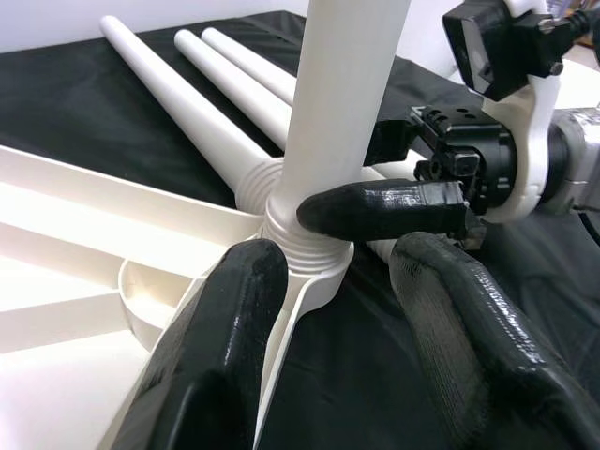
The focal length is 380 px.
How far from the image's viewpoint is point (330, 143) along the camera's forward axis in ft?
0.551

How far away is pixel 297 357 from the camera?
0.210 meters

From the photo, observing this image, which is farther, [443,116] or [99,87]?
[99,87]

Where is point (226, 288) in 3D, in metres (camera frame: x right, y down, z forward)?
(-0.014, 0.011, 0.070)

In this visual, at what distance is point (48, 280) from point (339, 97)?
189 mm

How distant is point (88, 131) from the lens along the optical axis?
348 millimetres

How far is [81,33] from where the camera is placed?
0.459m

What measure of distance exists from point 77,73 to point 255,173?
1.028 ft

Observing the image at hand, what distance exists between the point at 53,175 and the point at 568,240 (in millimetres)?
406

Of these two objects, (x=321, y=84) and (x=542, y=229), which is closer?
(x=321, y=84)

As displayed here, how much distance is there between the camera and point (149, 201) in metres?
0.244

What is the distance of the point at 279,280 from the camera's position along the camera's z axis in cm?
8.6

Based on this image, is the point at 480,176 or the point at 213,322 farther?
the point at 480,176

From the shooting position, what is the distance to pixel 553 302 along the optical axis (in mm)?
279

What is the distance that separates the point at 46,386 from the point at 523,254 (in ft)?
1.084

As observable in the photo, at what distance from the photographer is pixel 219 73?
0.419m

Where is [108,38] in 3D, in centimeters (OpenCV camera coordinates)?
(-24.0, -23.0, 46.6)

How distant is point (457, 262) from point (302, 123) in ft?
0.369

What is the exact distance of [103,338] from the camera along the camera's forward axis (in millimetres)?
194

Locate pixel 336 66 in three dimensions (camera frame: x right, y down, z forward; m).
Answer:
(0.013, -0.063, 0.149)

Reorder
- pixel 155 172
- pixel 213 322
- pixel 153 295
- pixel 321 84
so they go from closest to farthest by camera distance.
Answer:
1. pixel 213 322
2. pixel 321 84
3. pixel 153 295
4. pixel 155 172

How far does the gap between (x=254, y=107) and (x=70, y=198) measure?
0.183 meters

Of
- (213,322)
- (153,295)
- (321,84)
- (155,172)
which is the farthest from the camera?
(155,172)
